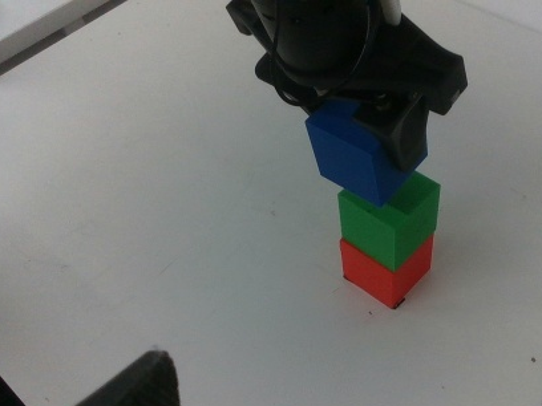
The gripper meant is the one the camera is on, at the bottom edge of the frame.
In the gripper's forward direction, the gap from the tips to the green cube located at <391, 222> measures 26.4 centimeters.
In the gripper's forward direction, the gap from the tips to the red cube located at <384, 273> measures 29.6 centimeters.
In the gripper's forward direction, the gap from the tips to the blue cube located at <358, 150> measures 22.5 centimeters.
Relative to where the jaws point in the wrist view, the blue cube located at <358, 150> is 0.2 centimeters up.
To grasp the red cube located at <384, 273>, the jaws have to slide right.
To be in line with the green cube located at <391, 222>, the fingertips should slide 3.2 centimeters right.
